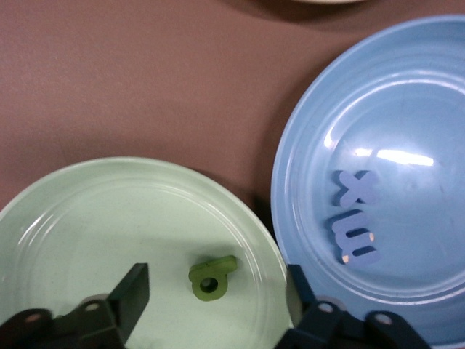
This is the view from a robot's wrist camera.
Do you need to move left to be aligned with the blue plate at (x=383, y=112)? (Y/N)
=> N
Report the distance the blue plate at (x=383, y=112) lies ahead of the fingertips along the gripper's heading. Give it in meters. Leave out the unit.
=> 0.023
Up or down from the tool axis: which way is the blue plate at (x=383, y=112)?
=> up
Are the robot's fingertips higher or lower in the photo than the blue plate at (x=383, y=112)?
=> lower
